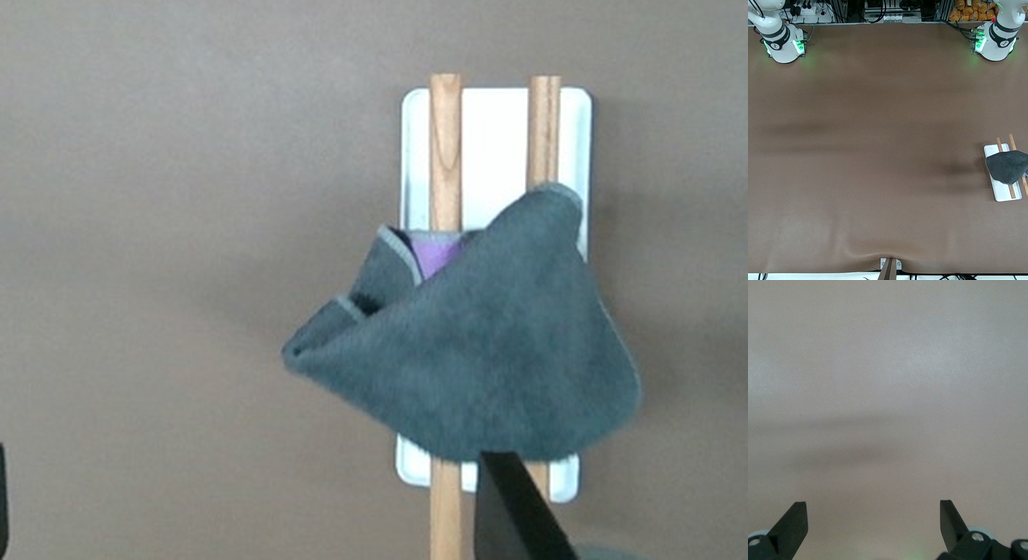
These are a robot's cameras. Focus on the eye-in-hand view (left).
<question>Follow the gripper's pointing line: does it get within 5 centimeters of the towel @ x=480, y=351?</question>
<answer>No.</answer>
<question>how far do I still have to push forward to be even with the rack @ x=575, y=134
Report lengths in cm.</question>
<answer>The rack @ x=575, y=134 is 29.3 centimeters ahead.</answer>
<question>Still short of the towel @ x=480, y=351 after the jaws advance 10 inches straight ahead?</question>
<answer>No.</answer>
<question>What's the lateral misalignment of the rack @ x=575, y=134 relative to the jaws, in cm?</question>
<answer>Around 16.9 centimeters to the right.</answer>
